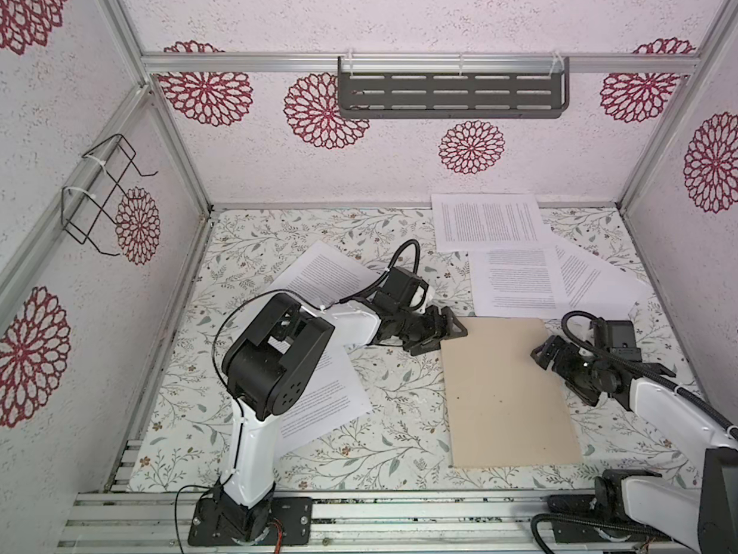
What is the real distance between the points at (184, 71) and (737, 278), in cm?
123.0
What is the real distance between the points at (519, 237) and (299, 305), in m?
0.748
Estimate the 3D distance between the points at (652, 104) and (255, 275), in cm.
103.4
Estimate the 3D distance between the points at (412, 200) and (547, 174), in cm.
37.9
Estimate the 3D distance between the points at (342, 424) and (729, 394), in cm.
78.1
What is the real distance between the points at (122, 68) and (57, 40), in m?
0.188
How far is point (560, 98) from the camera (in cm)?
94.4
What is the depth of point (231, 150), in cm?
113.5
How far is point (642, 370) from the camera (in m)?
0.644
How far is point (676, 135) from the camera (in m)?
1.068
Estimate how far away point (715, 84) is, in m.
0.950
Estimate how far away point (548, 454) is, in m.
0.821
